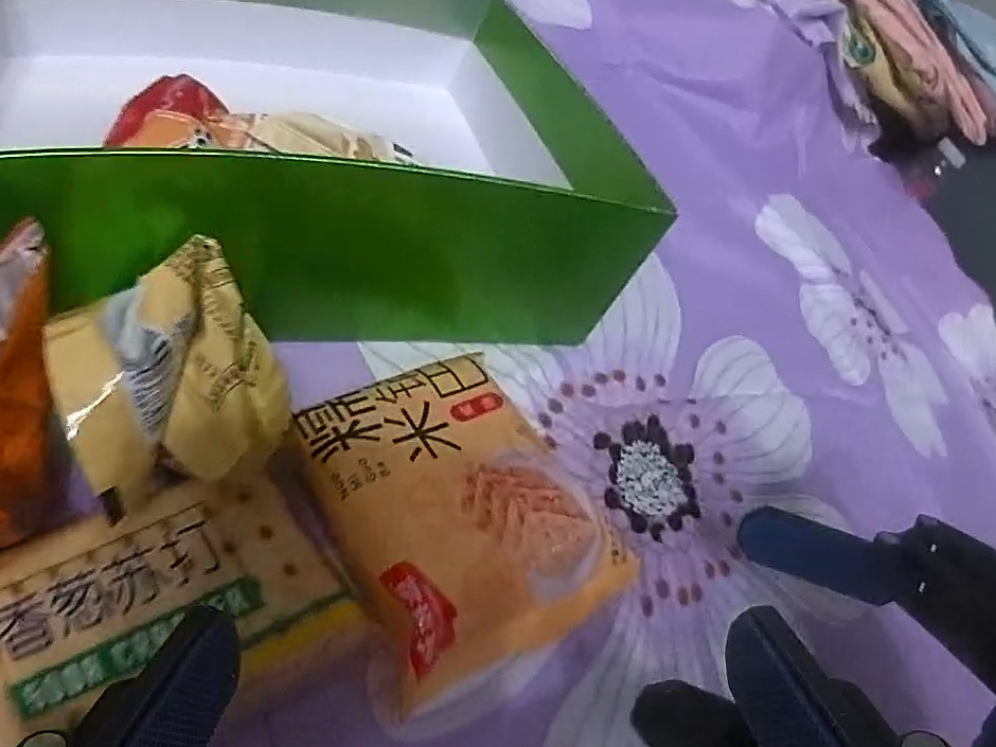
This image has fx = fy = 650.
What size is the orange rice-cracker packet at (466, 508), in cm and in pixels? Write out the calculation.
Physical span: about 8.0 cm
Edges: (413, 370), (522, 652)
Span in pixels = sqrt((522 - 413)^2 + (652 - 370)^2) = 302 px
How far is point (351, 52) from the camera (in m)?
0.301
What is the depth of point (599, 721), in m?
0.164
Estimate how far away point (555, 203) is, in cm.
18.3
